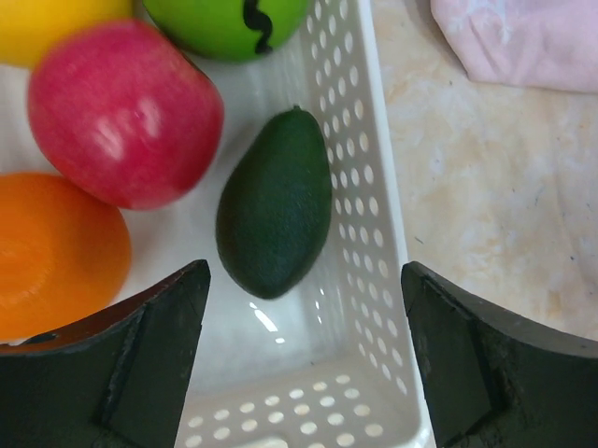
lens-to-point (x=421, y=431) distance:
164 mm.
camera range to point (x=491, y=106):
257 mm.
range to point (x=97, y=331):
80 mm.
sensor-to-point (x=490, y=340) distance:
79 mm.
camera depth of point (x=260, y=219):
173 mm.
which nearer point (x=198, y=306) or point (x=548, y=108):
Point (x=198, y=306).
